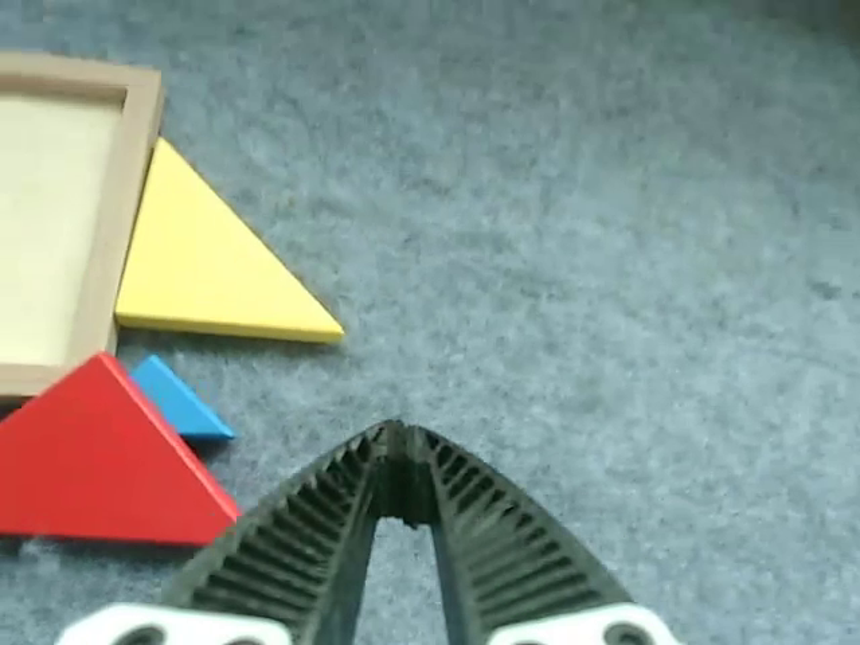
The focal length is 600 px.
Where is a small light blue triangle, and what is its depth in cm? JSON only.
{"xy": [186, 413], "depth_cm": 17.4}
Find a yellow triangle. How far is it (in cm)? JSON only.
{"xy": [202, 274], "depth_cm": 19.2}
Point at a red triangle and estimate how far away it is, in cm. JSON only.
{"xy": [97, 466], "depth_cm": 15.7}
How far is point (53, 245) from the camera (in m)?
0.185
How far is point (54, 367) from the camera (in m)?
0.172
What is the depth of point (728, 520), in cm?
20.6
